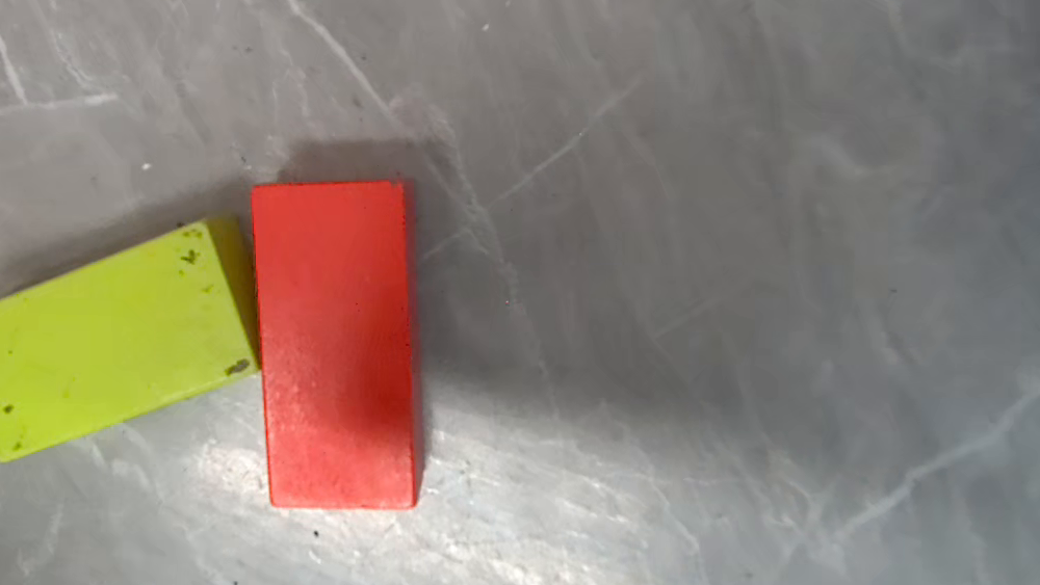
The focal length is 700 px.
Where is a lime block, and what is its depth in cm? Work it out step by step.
Pixel: (106, 341)
Edge pixels: (87, 265), (146, 413)
Apparent size = sqrt((146 - 87)^2 + (413 - 265)^2) = 159 px
Actual size ≈ 3.0 cm
Distance from the camera = focal length * actual size / apparent size = 700 * 3.0 / 159 = 13.2 cm
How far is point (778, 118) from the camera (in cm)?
13.6
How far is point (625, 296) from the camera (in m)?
0.143
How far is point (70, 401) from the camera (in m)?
0.142
